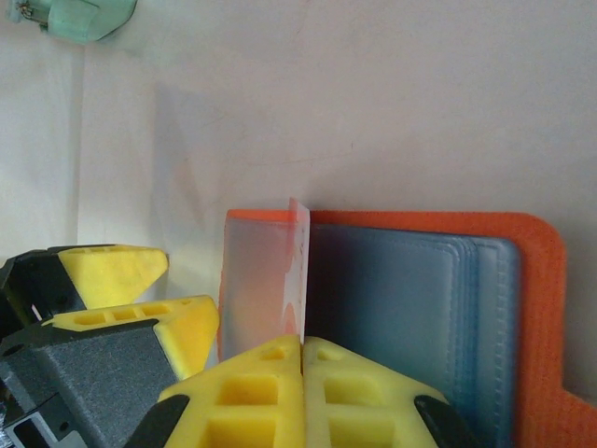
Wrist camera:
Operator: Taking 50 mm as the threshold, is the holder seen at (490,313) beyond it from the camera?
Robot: Yep
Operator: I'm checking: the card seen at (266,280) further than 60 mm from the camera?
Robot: Yep
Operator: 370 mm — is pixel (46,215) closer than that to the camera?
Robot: Nope
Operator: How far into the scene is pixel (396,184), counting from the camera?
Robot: Approximately 105 mm
